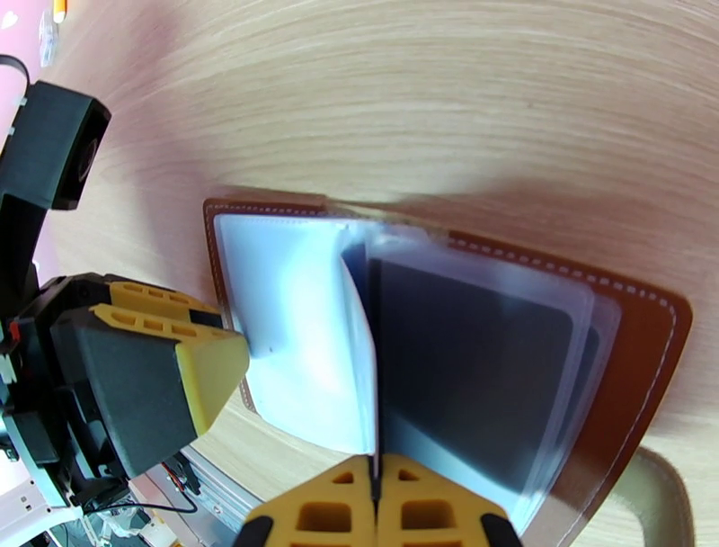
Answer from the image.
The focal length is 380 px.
Q1. If this photo were flipped horizontally, which side would the wallet seen at x=512, y=367 be on, left or right?
A1. left

Q2. Should a centred tool travel towards or away from the left side of the frame to grab the wallet seen at x=512, y=367?
A2. away from

